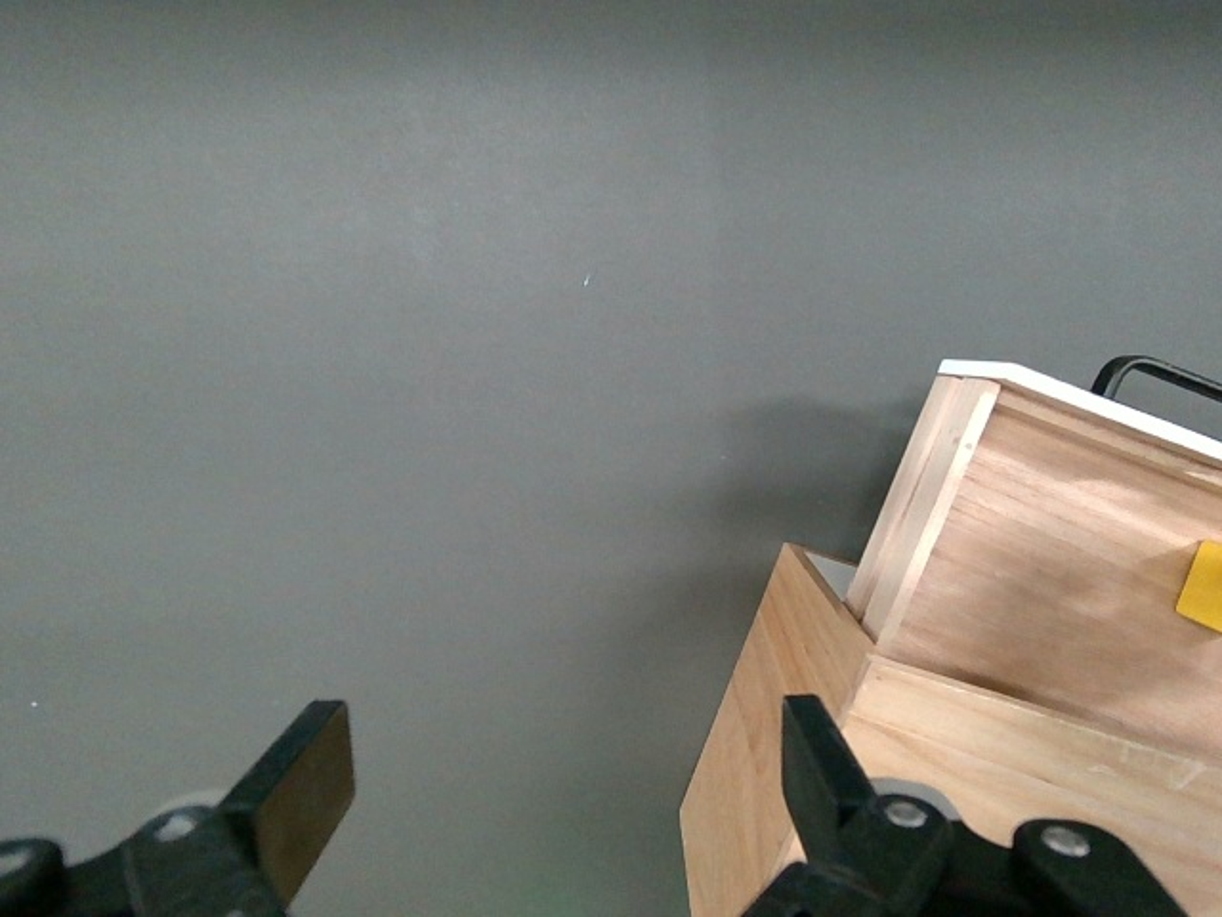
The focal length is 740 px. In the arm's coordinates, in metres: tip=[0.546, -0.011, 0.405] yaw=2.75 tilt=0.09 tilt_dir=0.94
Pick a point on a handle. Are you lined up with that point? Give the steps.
Handle: pixel (1117, 367)
Going straight down, the gripper lands at: (614, 453)
Offset right in the image ≈ 0.290 m
Offset up in the image ≈ 0.067 m
Image right, in the arm's axes = (cos(yaw), sin(yaw)) = (cos(2.75), sin(2.75)) = (-0.924, 0.382)
Image up, in the arm's axes = (-sin(yaw), cos(yaw)) = (-0.382, -0.924)
Move = offset right × image right + offset up × image up = 0.290 × (-0.924, 0.382) + 0.067 × (-0.382, -0.924) = (-0.294, 0.049) m
Goal = tip + move = (0.546, -0.011) + (-0.294, 0.049) = (0.252, 0.038) m
Distance to move = √((-0.294)² + 0.049²) = 0.298 m
Lined up (within 0.02 m)? 0.298 ≥ 0.02, so no
